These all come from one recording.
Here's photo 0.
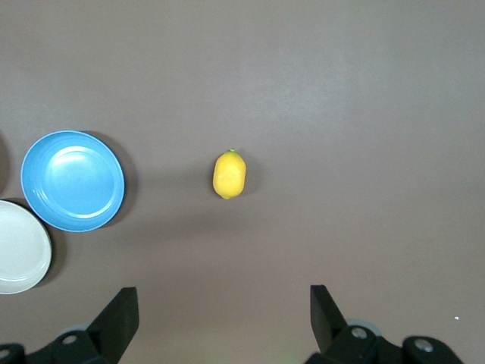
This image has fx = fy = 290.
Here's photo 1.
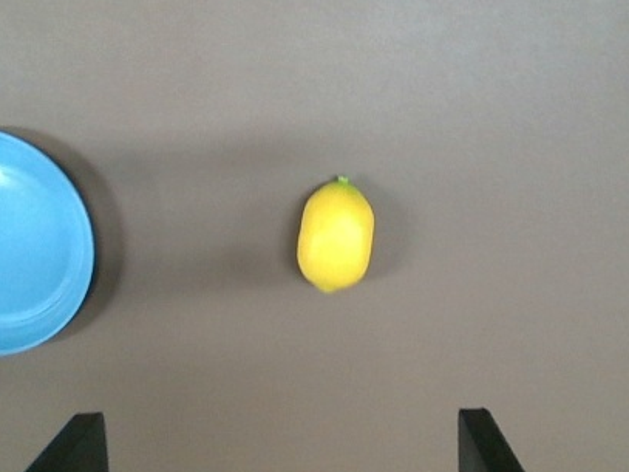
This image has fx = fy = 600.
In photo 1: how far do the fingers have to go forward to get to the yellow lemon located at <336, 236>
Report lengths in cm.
28.6 centimeters

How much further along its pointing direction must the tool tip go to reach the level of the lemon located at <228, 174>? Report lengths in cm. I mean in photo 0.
35.6 centimeters

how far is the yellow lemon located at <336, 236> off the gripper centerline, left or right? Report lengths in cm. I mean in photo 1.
right: 2.3 centimeters

